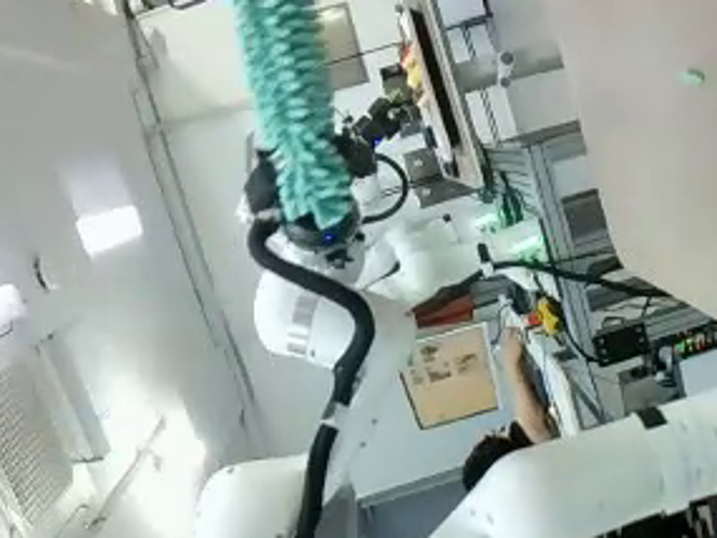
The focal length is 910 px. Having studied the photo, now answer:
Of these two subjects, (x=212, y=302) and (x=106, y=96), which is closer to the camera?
(x=106, y=96)

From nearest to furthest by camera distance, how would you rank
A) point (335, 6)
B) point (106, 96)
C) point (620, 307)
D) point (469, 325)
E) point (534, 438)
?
point (620, 307), point (534, 438), point (469, 325), point (106, 96), point (335, 6)

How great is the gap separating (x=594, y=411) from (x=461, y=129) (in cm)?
87.8

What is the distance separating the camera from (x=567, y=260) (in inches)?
88.97

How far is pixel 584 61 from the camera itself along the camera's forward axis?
954 millimetres

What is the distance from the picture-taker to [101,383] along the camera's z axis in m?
4.000

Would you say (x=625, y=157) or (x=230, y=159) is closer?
(x=625, y=157)

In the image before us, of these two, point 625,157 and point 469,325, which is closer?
point 625,157

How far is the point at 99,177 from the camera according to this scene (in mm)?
4845

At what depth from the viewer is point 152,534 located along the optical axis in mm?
3963

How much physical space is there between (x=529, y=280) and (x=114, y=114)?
375.4 centimetres

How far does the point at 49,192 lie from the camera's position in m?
4.066

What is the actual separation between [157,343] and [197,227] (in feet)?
5.049

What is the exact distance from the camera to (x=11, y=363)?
10.215ft

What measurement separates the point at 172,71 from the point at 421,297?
14.269ft

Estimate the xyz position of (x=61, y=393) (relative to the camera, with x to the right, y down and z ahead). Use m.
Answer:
(-1.190, 0.474, 3.454)

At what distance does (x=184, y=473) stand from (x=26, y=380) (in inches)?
67.75

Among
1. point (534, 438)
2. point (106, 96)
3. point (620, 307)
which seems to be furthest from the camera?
point (106, 96)

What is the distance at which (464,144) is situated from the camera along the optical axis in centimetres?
221.2

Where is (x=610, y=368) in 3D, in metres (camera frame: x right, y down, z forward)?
(0.688, 0.270, 2.401)

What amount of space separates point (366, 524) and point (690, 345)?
4.278 m

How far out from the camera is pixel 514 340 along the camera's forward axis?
9.800 feet

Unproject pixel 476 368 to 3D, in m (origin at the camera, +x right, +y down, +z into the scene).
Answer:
(0.432, 0.364, 3.287)
